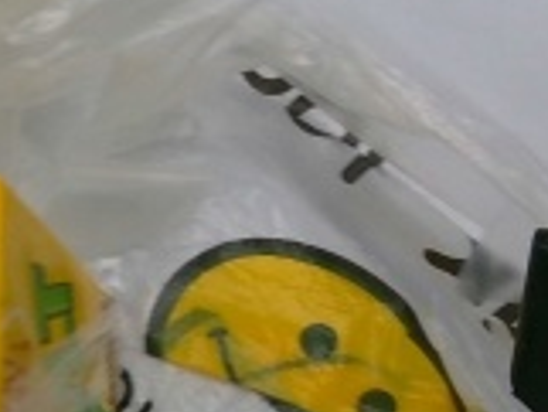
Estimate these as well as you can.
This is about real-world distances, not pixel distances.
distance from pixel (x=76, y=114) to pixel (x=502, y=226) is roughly 144mm
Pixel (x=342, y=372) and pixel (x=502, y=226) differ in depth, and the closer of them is pixel (x=502, y=226).
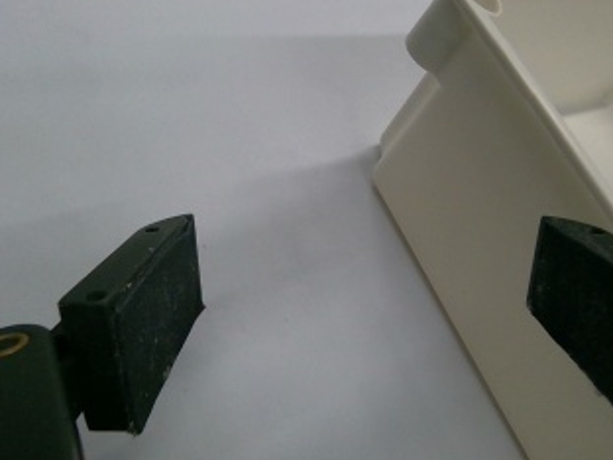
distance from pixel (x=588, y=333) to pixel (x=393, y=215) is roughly 108mm
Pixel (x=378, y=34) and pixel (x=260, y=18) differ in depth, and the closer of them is pixel (x=260, y=18).
